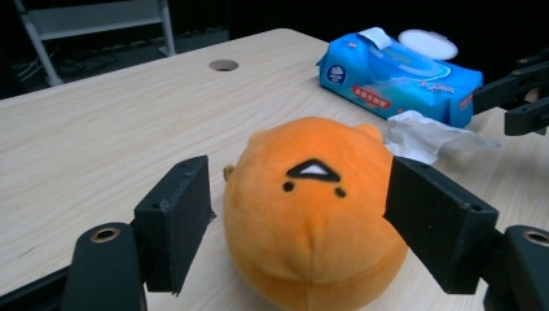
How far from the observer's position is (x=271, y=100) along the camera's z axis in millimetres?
405

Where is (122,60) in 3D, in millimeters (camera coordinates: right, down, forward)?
(-1061, -666, 1948)

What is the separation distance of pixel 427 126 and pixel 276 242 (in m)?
0.235

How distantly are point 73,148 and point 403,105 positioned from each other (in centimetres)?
38.7

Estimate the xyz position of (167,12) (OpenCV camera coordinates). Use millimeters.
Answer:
(-695, -933, 1816)

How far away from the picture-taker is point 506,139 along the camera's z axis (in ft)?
1.227

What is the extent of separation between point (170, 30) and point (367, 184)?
2047mm

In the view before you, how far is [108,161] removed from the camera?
0.290 metres

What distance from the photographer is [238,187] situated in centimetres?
16.2

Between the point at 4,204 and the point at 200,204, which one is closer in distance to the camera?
the point at 200,204

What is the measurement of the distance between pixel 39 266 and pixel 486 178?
429 mm

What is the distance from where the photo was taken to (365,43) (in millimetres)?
398

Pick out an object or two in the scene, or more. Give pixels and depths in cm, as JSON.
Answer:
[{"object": "plush", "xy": [311, 214], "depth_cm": 13.5}]

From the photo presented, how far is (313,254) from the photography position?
0.426ft

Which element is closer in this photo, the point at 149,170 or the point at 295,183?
the point at 295,183

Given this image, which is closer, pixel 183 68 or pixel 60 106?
pixel 60 106

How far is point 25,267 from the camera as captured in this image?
0.668 ft

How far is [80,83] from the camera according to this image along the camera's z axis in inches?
15.83
